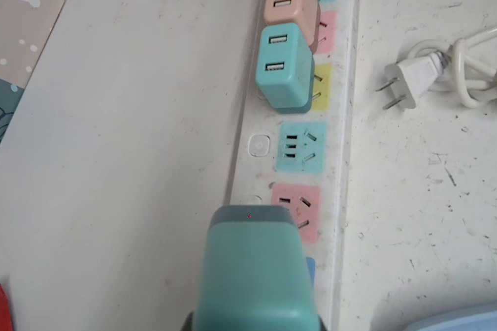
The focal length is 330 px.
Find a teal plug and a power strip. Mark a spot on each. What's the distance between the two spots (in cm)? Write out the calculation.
Teal plug: at (256, 322), depth ≈ 6.3 cm
Power strip: at (302, 180), depth ≈ 22.2 cm
Difference in the image plane ≈ 3.3 cm
Depth difference = 22.2 − 6.3 = 15.9 cm
Straight-line distance = √(difference in the image plane² + depth difference²) = √(3.3² + 15.9²) = 16.2 cm
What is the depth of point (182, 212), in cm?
28.9
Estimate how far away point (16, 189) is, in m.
0.39
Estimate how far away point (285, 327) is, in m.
0.06
